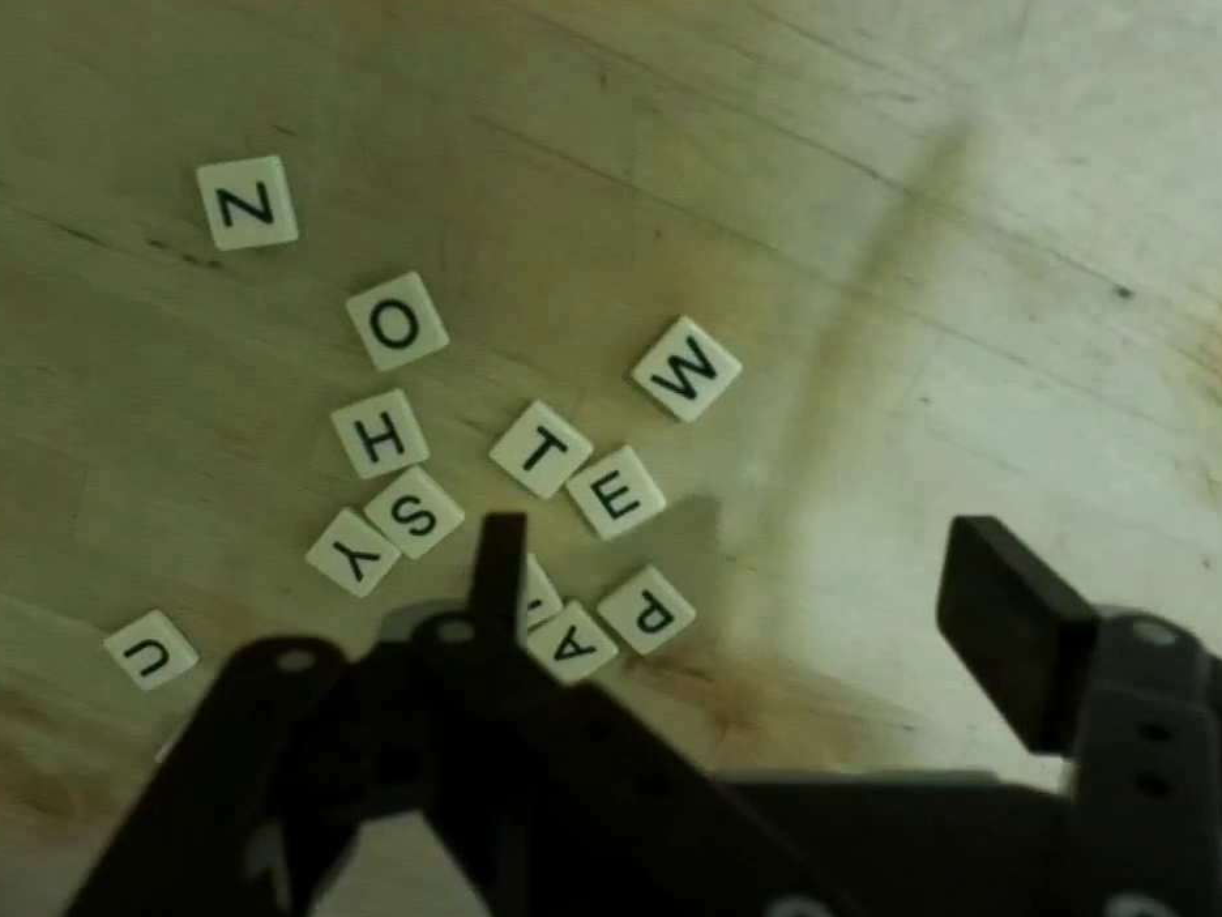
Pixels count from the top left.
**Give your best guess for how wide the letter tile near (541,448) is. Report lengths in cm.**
1.9cm

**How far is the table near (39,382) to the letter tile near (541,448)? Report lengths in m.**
0.125m

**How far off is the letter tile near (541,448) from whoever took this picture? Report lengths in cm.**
23.3cm

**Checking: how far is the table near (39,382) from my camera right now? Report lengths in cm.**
23.7cm

